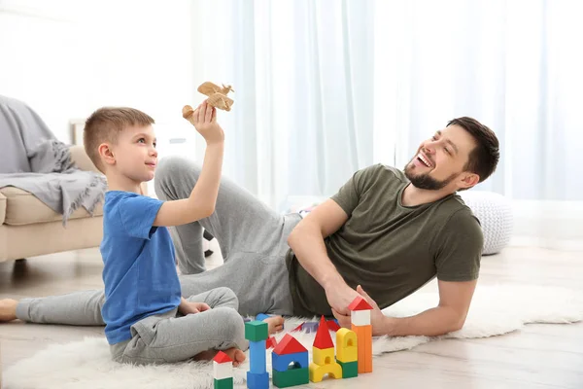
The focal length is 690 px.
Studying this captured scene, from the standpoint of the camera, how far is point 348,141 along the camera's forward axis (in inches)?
163

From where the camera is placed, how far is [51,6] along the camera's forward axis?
409cm

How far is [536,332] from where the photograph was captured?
189 cm

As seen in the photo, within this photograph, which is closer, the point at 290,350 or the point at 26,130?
the point at 290,350

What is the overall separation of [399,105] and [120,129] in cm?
265

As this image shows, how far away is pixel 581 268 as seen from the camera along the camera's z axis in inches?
112

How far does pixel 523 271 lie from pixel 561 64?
4.09ft

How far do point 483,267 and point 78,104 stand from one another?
2.71 meters

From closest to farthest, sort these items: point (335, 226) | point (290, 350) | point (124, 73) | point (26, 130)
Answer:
point (290, 350)
point (335, 226)
point (26, 130)
point (124, 73)

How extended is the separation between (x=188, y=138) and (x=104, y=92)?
0.70 metres

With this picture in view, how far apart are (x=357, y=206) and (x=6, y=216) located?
139 centimetres

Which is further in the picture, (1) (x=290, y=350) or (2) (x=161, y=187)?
(2) (x=161, y=187)

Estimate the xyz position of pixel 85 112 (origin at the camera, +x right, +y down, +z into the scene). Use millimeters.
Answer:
(-1302, -520, 4379)

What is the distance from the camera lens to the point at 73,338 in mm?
1861

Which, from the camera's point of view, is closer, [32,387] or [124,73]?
[32,387]

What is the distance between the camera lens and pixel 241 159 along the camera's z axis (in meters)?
4.58

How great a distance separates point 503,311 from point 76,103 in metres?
3.11

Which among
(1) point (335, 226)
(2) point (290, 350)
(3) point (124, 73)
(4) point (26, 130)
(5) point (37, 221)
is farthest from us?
(3) point (124, 73)

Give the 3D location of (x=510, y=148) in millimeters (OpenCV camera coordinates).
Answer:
(1148, -242, 3619)

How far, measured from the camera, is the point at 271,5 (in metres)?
4.36

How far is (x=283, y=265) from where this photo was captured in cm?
191

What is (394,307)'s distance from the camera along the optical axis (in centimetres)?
211

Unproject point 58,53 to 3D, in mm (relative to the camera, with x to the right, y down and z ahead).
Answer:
(-1396, -842, 4145)
